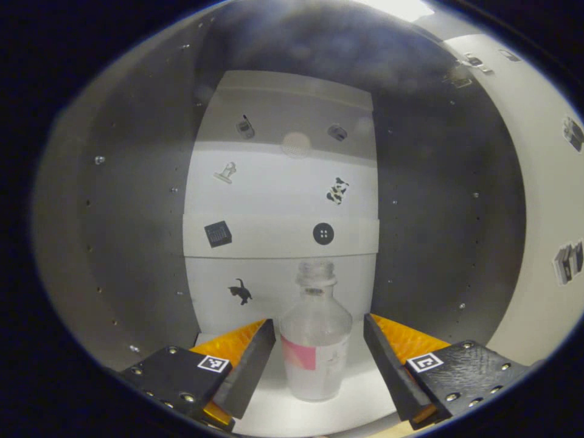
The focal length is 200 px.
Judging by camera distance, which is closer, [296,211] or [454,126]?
[454,126]

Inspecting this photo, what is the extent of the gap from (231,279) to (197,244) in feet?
0.083

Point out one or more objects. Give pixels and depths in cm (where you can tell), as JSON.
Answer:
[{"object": "clear capless bottle", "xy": [315, 340]}, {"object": "white cabinet shelf", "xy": [351, 404]}, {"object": "open cabinet door", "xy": [552, 219]}, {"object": "white back panel", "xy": [280, 201], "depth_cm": 9.5}]

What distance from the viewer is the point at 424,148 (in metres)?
0.069

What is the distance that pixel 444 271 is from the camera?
2.31 inches

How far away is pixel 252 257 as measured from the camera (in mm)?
91

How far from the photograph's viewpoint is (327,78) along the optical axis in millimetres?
96

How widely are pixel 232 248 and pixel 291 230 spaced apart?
3.1cm

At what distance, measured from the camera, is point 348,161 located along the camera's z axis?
0.104 meters

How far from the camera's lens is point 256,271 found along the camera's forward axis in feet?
0.301

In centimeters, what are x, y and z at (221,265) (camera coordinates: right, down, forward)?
(-3.5, 2.5, 8.8)

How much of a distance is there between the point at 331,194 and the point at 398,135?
0.177 ft

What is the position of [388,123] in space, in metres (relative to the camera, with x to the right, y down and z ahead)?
(0.055, -0.066, 0.092)

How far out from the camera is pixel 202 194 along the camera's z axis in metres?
0.086

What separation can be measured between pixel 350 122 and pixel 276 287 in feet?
0.384

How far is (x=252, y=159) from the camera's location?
0.092 metres

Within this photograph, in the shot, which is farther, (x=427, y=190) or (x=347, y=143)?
(x=347, y=143)

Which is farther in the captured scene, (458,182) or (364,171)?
(364,171)
